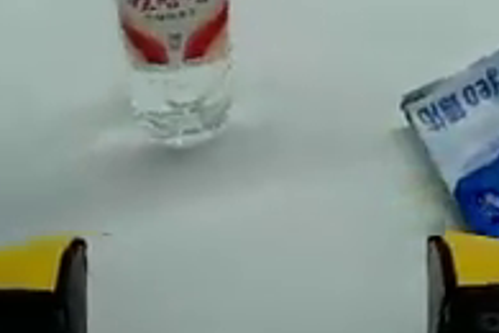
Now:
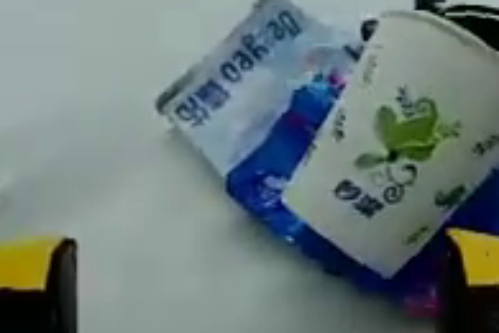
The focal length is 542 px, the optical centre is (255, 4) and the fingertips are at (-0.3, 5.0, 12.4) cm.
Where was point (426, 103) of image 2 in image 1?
out of view
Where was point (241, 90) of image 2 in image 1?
[476, 115]
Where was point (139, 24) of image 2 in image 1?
[387, 29]
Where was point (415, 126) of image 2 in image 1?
out of view
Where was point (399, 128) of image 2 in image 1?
out of view
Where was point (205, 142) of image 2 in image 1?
[437, 148]
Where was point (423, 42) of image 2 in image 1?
out of view
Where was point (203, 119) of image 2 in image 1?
[440, 126]
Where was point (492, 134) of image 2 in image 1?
out of view
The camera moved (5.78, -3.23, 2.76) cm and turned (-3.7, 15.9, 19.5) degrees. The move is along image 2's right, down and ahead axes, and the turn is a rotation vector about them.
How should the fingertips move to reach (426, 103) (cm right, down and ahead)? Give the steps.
In image 1: out of view, so can't triangulate
Depth ≈ 16.4 cm
Right of the camera ≈ 5.4 cm
Down from the camera ≈ 3.2 cm
Offset = (right, down, depth) − fingertips = (5.4, 3.2, 16.4) − (-0.3, 5.0, 12.4) = (5.7, -1.8, 4.0) cm
Is that point where the fingertips would close? no
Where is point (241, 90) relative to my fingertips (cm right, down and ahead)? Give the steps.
In image 1: (476, 115)
Lens distortion: too large to triangulate
Depth ≈ 26.9 cm
Right of the camera = (x − centre x) × depth ÷ focal length = (241 − 255) × 26.9 ÷ 542 = -0.7 cm
Down from the camera = (y − centre y) × depth ÷ focal length = (90 − 4) × 26.9 ÷ 542 = 4.3 cm
Offset = (right, down, depth) − fingertips = (-0.7, 4.3, 26.9) − (-0.3, 5.0, 12.4) = (-0.4, -0.7, 14.5) cm
Is that point where the fingertips would close? no
